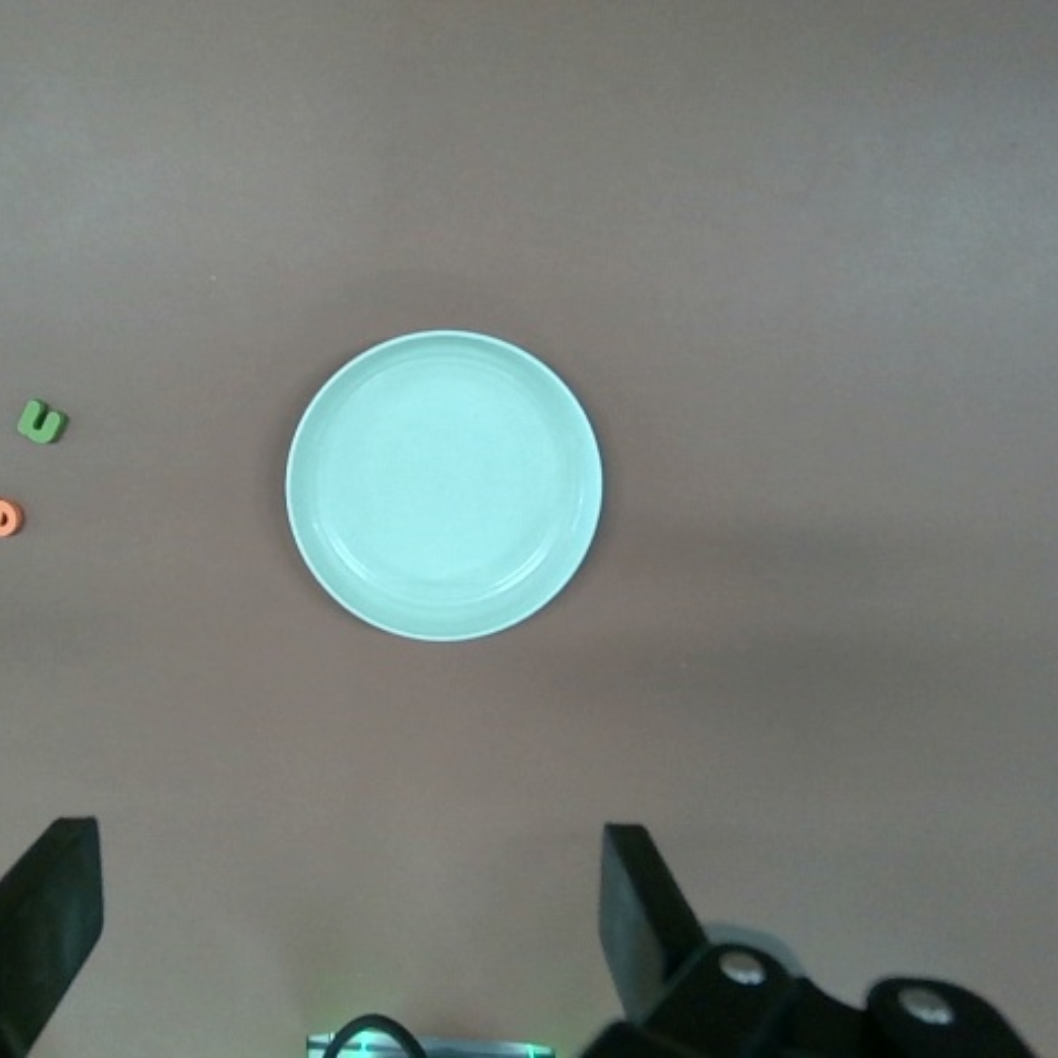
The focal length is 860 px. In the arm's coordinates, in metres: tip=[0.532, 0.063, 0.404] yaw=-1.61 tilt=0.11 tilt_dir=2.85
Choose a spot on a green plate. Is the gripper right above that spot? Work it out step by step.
Green plate: pixel (441, 488)
Spot straight below the gripper: (409, 488)
Error right in the picture ~ 0.021 m
Error up in the picture ~ 0.000 m
Picture right, in the arm's axes = (cos(yaw), sin(yaw)) = (cos(-1.61), sin(-1.61)) = (-0.039, -0.999)
Picture up, in the arm's axes = (-sin(yaw), cos(yaw)) = (0.999, -0.039)
Move = error right * picture right + error up * picture up = 0.021 * (-0.039, -0.999) + 0.000 * (0.999, -0.039) = (-0.001, -0.021) m
Goal = tip + move = (0.532, 0.063) + (-0.001, -0.021) = (0.531, 0.042) m
Length of the move = sqrt((-0.001)**2 + (-0.021)**2) = 0.021 m
Lined up (within 0.02 m)? 0.021 >= 0.02, so no
